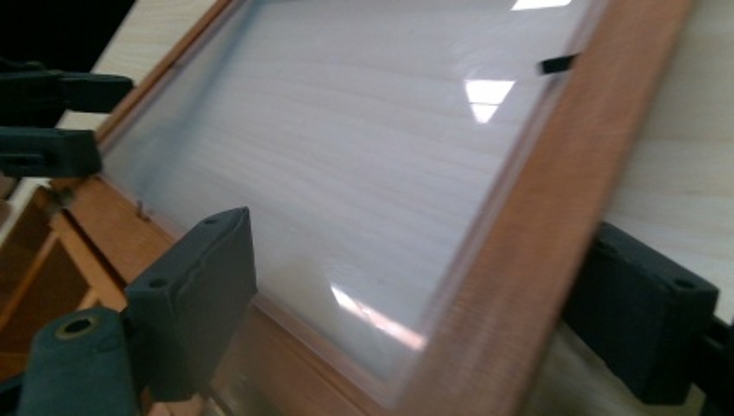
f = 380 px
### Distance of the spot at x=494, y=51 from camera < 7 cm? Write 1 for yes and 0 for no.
0

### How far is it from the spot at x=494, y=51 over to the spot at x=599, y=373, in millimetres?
111

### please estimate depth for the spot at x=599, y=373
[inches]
3.5

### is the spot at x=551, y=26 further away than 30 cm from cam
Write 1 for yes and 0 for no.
0

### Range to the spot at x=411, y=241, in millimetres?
130

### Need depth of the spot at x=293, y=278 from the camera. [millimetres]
152

